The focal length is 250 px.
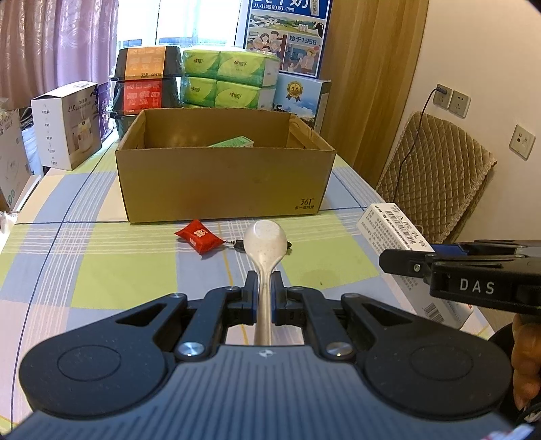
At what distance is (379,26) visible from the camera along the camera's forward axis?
67.8 centimetres

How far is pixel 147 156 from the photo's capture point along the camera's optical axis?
31.4 centimetres

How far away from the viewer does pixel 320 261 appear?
14.87 inches

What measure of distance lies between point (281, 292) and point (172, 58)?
0.65 meters

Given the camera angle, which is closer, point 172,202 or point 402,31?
point 172,202

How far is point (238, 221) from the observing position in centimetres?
42.6

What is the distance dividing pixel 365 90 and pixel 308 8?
1.407 ft

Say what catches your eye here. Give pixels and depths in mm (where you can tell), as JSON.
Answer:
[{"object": "short dark audio plug", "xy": [237, 244], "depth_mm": 370}, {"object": "quilted brown chair", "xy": [436, 169], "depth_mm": 777}, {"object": "blue milk carton box", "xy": [301, 98], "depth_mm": 652}, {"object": "white appliance box", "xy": [64, 125], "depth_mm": 395}, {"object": "green carton", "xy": [233, 142]}]

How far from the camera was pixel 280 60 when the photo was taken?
0.59m

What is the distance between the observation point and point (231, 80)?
0.58 metres

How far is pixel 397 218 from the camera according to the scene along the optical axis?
0.20 meters

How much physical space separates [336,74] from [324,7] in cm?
29.1

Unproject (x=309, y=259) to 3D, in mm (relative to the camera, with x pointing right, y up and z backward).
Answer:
(66, -68, -378)

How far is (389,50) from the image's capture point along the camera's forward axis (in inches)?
29.72

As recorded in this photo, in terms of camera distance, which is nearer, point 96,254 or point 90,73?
point 96,254

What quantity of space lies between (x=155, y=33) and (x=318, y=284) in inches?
69.12

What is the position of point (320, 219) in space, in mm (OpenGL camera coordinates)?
(102, -8, -467)

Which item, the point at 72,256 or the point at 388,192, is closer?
the point at 72,256
